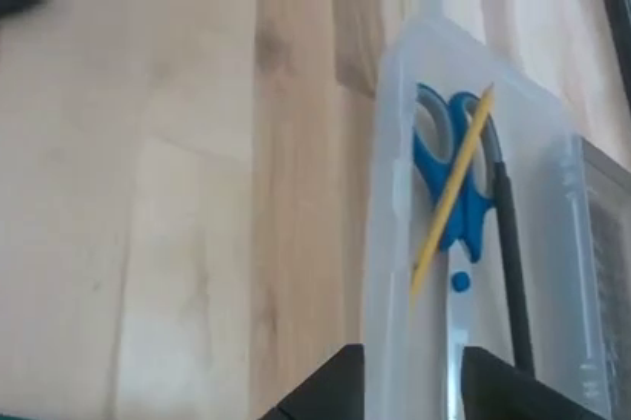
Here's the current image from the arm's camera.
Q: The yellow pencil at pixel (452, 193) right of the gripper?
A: yes
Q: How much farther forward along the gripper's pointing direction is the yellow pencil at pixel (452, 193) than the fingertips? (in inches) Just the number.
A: 5.8
